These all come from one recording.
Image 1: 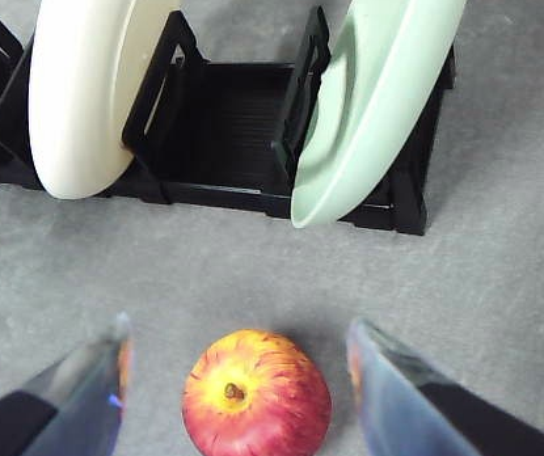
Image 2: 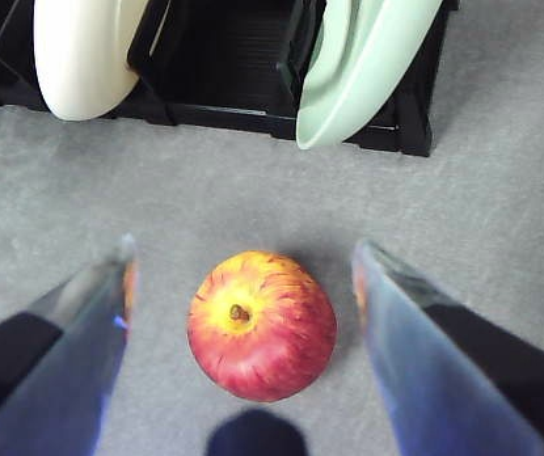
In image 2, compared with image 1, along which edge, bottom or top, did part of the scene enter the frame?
Bottom.
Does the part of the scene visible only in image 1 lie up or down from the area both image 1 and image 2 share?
Up.
